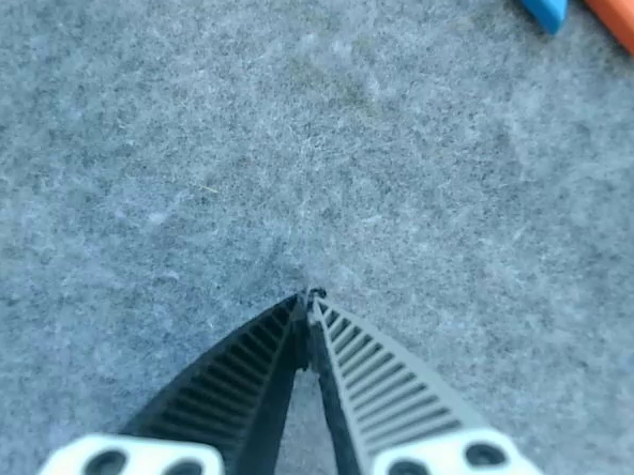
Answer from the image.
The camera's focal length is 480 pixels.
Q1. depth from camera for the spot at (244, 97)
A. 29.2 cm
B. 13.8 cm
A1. B

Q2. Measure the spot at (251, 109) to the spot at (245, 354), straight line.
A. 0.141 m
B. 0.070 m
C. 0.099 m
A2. B

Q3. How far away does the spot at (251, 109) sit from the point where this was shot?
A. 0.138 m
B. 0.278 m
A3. A

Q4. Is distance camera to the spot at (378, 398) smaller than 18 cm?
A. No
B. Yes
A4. B

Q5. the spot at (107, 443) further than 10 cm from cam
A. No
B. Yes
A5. A

